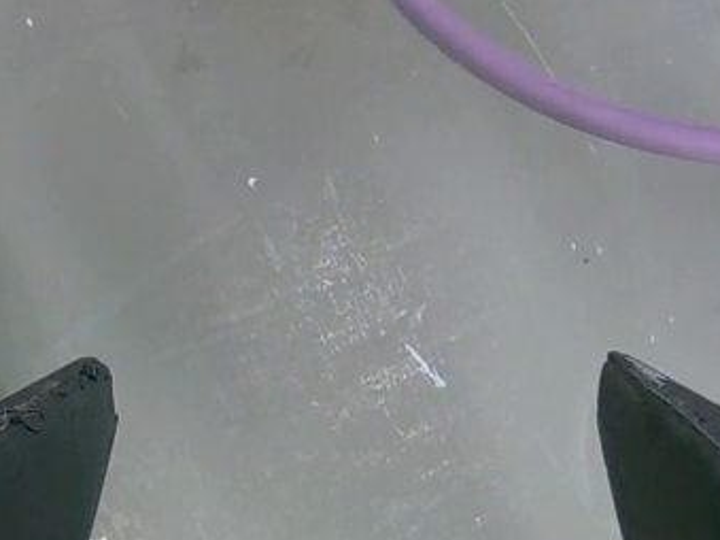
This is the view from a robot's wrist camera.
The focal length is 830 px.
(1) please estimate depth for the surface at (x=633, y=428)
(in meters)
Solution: approx. 0.130 m
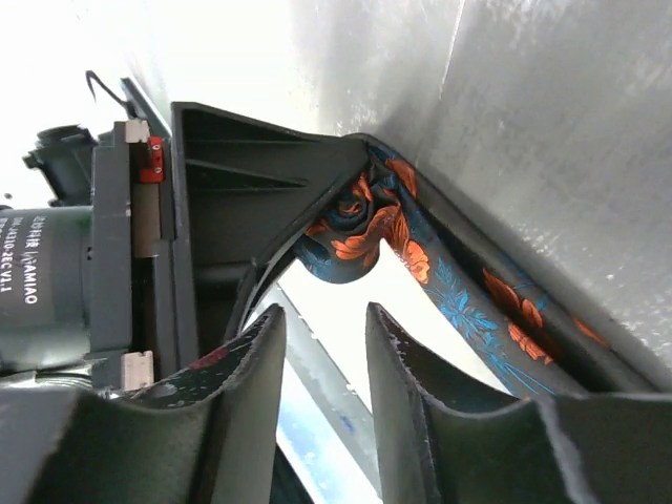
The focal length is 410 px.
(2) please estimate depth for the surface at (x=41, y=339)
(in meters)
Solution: approx. 0.119 m
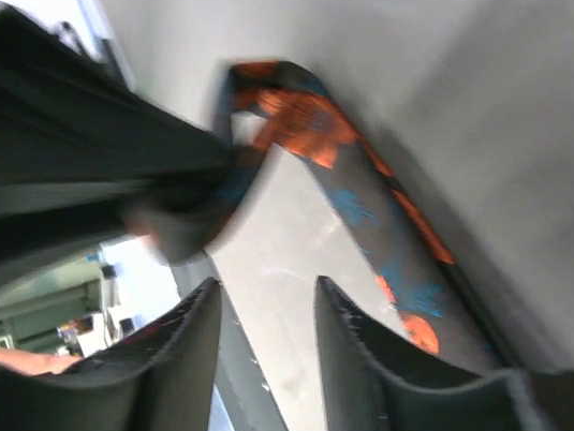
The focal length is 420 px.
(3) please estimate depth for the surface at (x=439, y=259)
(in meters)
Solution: approx. 0.150 m
